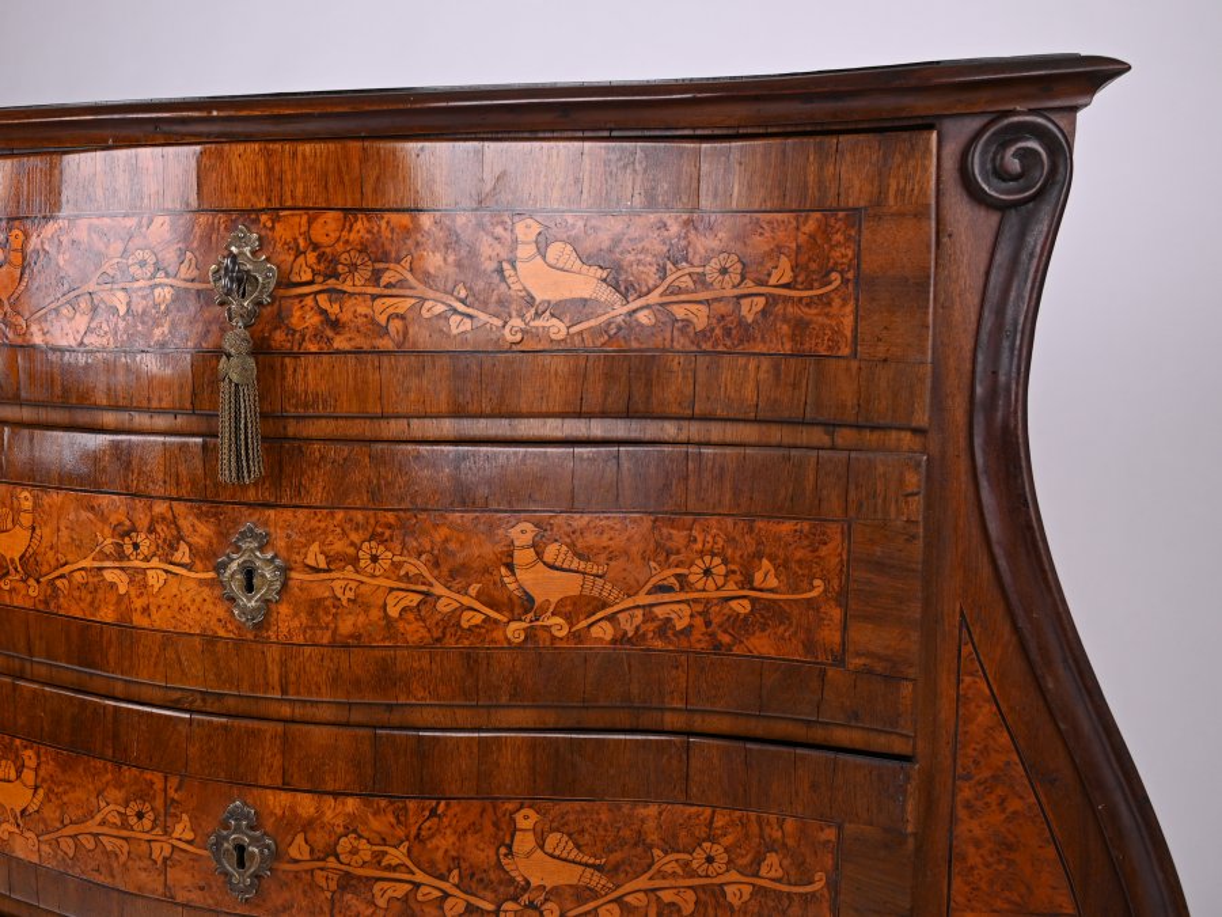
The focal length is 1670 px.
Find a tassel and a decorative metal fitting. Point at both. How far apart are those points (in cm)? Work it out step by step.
Tassel: pixel (239, 412), depth: about 101.1 cm
Decorative metal fitting: pixel (250, 575), depth: about 105.8 cm
Gap across the image: about 10.2 cm
Depth gap = 105.8 - 101.1 = 4.7 cm
Straight-line distance = sqrt(gap across the image^2 + depth gap^2) = sqrt(10.2^2 + 4.7^2) = 11.2 cm
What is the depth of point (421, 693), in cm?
105.5
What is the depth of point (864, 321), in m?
1.002
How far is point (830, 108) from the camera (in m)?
0.987
